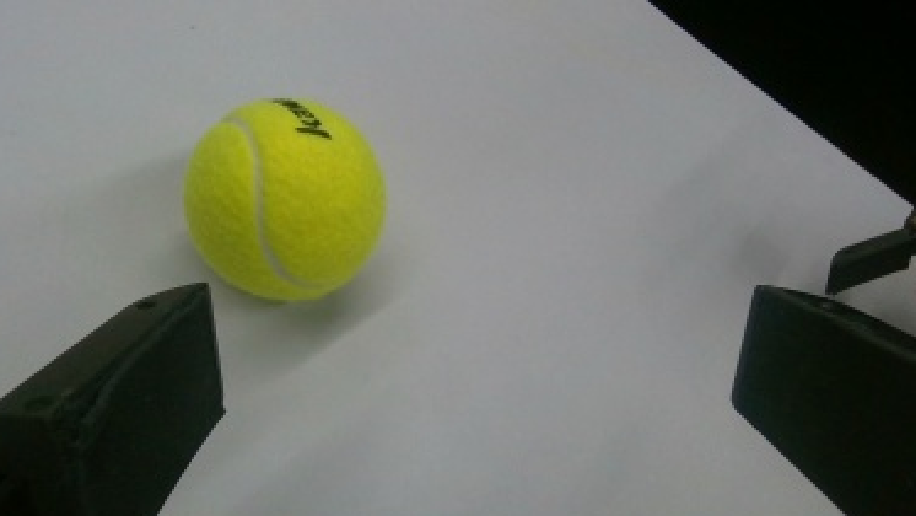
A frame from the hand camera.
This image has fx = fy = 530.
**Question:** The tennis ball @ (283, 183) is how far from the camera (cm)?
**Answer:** 15.2cm

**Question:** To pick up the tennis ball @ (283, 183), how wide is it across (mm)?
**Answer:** 61mm

